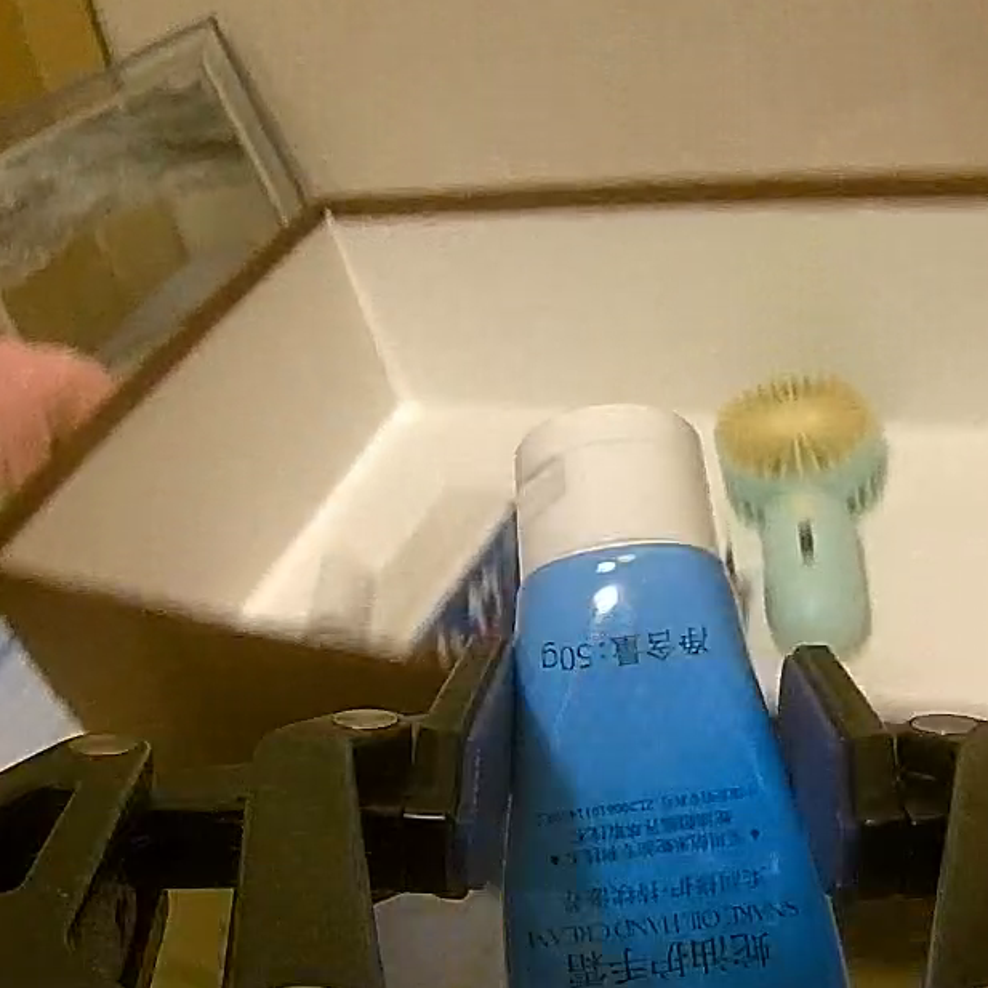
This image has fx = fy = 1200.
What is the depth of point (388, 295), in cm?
54.7
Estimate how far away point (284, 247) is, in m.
0.506
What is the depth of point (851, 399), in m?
0.461
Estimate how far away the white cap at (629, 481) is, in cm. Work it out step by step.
Actual size ≈ 2.4 cm
Opposite edges: (516, 492), (706, 474)
Size in pixels = √((706 − 516)² + (492 − 474)²) = 191 px
Distance from the camera = focal length × actual size ÷ size in pixels = 1200 × 2.4 ÷ 191 = 15.1 cm
